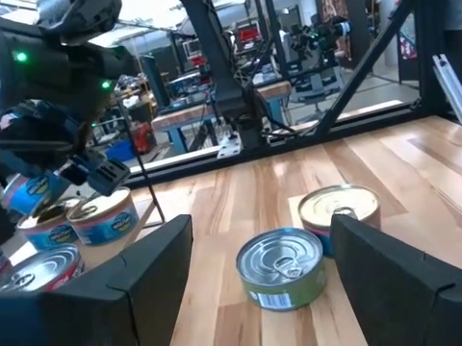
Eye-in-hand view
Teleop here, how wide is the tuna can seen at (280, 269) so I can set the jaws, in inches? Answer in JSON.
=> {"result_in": 3.0}
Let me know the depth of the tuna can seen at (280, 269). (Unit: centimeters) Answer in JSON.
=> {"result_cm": 28.5}
